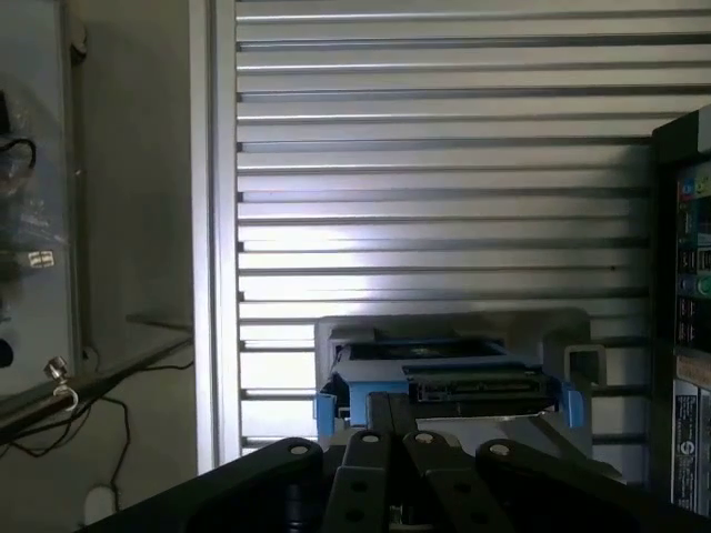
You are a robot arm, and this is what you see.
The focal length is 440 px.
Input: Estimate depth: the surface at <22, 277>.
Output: Around 106 centimeters.
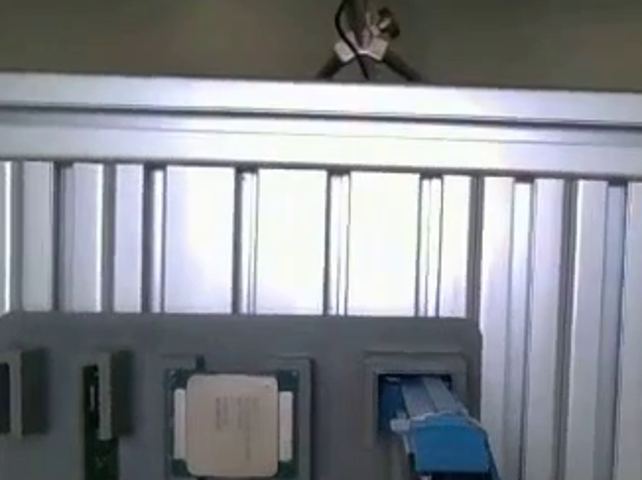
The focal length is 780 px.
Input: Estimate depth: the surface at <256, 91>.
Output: Around 34 centimeters.
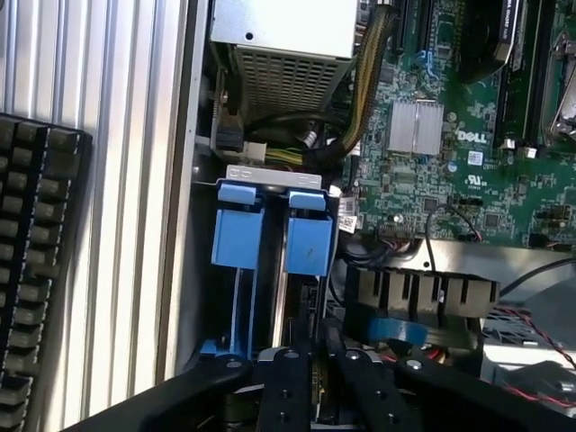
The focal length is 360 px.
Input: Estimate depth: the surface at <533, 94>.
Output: Around 30 centimeters.
